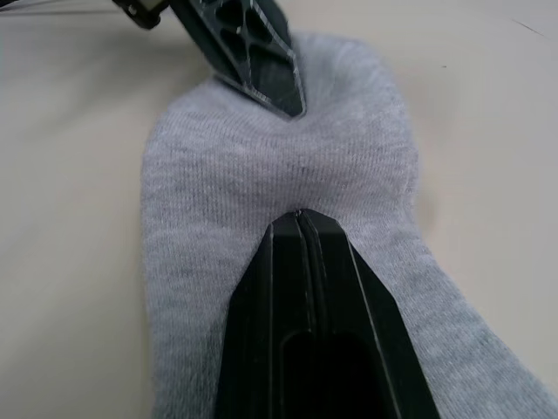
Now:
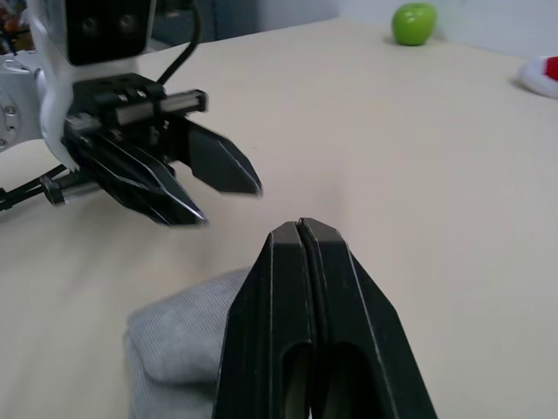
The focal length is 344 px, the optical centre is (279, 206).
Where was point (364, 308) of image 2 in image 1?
on the gripper
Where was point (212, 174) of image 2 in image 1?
moved
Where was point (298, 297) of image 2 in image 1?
on the gripper
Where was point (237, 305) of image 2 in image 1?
on the gripper
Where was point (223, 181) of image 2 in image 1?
moved
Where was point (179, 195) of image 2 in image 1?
moved
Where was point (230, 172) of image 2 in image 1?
moved
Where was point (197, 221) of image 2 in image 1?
moved
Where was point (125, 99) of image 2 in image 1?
out of view
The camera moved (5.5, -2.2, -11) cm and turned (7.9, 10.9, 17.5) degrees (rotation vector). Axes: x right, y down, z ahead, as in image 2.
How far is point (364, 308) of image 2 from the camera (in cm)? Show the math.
In image 1: it moves with the camera, so can't triangulate
Depth ≈ 6.3 cm
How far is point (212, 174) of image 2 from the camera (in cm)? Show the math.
In image 1: it moved, so can't triangulate
Depth ≈ 18.1 cm
